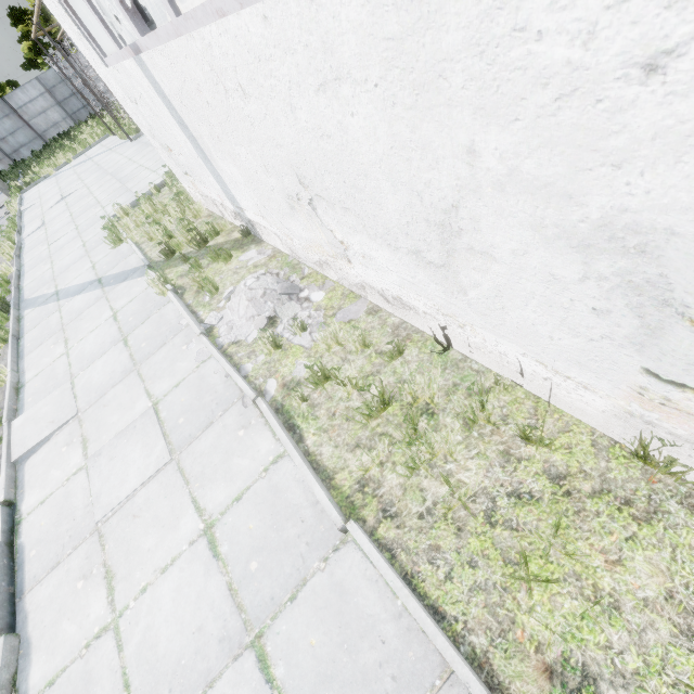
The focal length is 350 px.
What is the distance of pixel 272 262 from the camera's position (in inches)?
216

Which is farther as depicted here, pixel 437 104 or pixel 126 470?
pixel 126 470

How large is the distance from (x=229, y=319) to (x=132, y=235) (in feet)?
18.5

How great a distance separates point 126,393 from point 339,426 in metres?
3.40

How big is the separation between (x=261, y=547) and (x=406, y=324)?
2.49m

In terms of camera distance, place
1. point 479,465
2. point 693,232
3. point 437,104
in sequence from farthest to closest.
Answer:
point 479,465 > point 437,104 > point 693,232

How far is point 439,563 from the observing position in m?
2.39

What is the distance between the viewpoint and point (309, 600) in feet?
8.35

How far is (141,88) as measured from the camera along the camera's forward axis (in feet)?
16.4

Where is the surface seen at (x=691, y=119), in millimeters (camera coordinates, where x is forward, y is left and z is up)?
(1021, -1013, 668)

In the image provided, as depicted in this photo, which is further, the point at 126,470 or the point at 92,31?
the point at 92,31

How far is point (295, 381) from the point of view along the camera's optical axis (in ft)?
12.6

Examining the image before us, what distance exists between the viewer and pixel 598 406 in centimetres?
232

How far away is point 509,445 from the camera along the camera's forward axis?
105 inches

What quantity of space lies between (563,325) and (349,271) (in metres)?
2.44

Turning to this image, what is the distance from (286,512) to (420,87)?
310cm

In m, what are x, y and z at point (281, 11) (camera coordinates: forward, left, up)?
(1.92, 0.36, 1.86)

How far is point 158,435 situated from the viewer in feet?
13.4

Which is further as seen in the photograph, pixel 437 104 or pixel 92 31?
pixel 92 31

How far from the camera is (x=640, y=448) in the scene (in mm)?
2221

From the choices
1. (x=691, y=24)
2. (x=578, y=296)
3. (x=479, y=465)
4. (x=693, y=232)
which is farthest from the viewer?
(x=479, y=465)

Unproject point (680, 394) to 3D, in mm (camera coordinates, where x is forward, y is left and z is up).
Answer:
(1749, -1681, -238)

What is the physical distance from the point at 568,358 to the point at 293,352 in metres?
2.81
